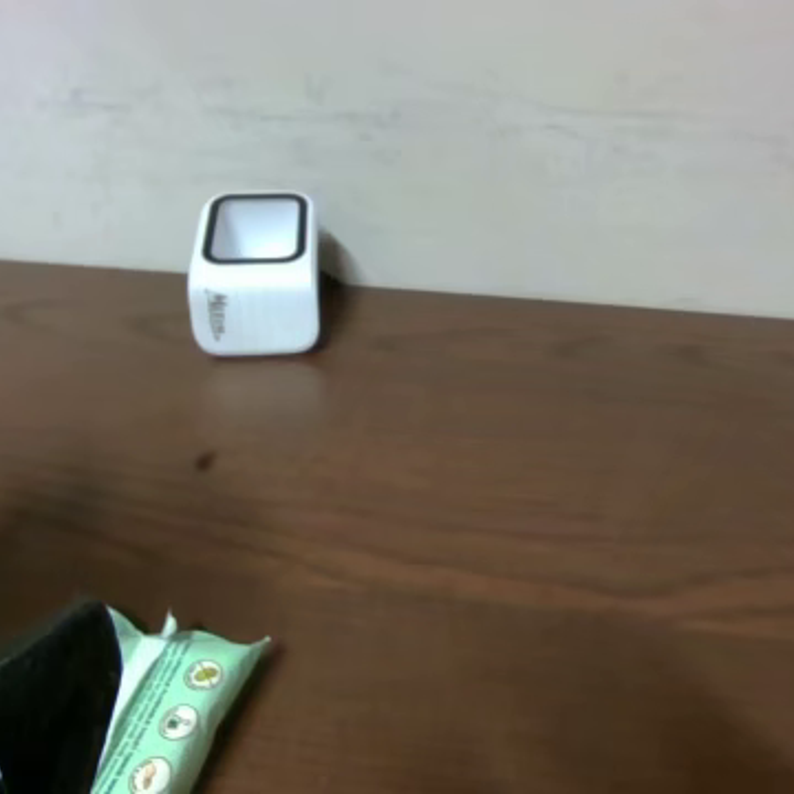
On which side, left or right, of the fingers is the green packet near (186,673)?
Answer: left
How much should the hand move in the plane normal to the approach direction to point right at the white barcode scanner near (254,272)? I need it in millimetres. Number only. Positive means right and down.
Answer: (-146, 56)
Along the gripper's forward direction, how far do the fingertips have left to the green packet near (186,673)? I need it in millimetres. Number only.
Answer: 117
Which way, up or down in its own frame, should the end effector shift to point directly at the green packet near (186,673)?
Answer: down
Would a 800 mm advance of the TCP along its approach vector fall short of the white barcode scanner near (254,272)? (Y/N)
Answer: N
